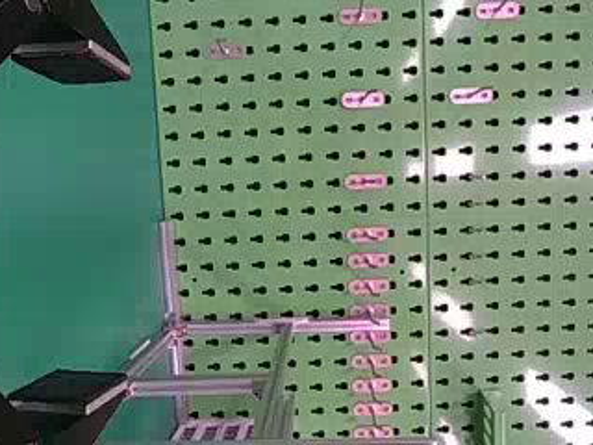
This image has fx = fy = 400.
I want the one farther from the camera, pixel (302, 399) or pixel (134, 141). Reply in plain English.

Farther: pixel (302, 399)

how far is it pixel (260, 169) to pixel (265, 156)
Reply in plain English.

Just about 2.6 centimetres.

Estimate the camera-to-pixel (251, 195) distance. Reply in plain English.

About 75.8 centimetres.

